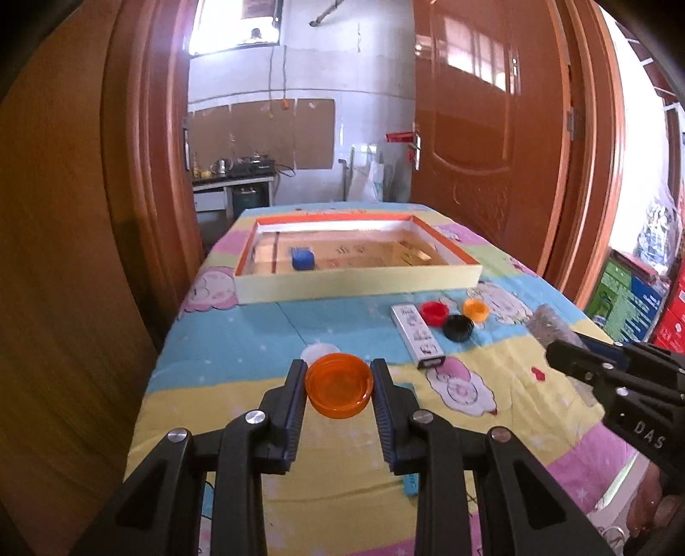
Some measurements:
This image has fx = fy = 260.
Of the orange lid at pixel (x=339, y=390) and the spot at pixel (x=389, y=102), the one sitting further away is the spot at pixel (x=389, y=102).
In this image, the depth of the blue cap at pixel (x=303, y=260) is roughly 0.328 m.
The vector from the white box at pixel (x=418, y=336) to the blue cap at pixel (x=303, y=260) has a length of 0.178 m.
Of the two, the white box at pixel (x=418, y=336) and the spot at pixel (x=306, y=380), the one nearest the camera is the spot at pixel (x=306, y=380).
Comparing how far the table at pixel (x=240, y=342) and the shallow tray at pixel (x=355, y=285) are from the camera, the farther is the shallow tray.
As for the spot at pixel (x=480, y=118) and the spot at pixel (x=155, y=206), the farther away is the spot at pixel (x=480, y=118).
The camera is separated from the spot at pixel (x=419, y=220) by 0.459 m.
